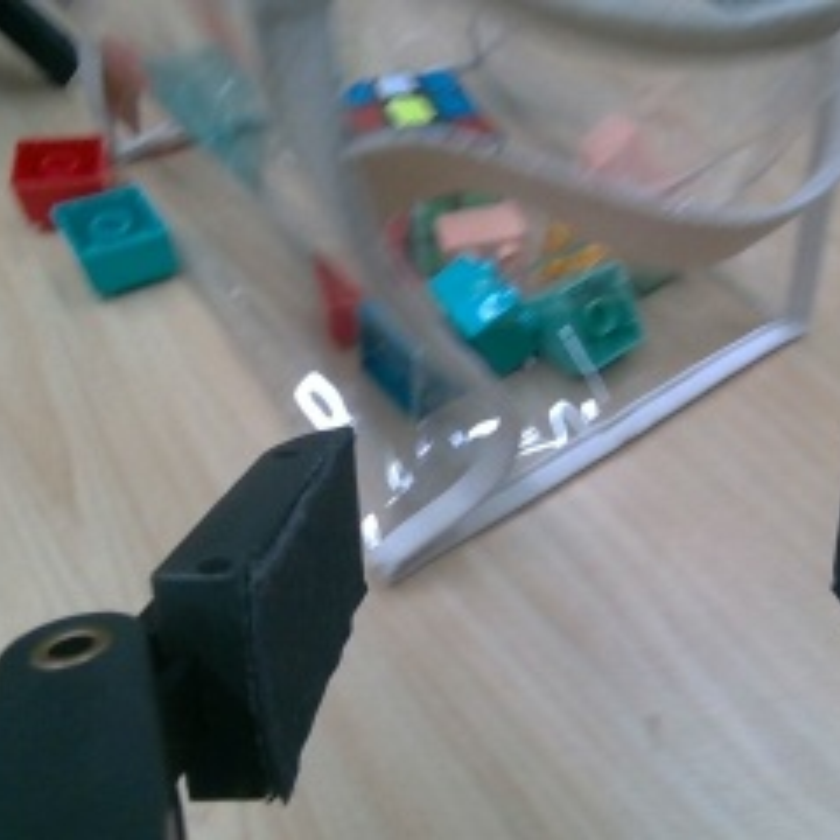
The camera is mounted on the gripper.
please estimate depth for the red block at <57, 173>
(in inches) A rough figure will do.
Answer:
Maybe 12in.
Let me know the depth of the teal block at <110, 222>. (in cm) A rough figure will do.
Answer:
I'd say 28cm.
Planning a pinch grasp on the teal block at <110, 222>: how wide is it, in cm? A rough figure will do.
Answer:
About 3cm across.
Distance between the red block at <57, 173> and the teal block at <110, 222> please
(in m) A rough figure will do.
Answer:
Just about 0.04m.
